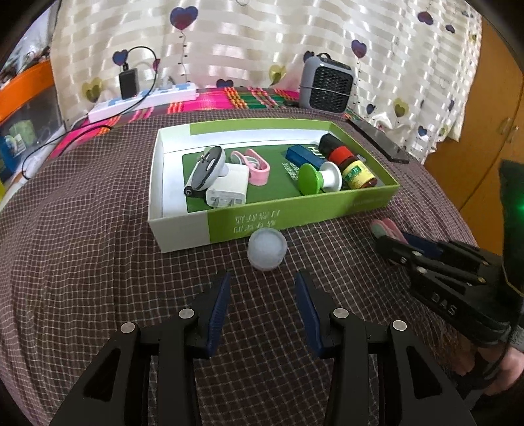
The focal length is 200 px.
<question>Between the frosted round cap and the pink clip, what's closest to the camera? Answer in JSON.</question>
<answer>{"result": "frosted round cap"}</answer>
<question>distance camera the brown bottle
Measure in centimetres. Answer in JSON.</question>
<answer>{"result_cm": 18.7}</answer>
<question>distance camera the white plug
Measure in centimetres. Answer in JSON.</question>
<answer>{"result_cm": 15.6}</answer>
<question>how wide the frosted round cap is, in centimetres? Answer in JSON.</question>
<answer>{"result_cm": 2.7}</answer>
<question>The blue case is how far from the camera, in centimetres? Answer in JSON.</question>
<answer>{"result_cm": 21.3}</answer>
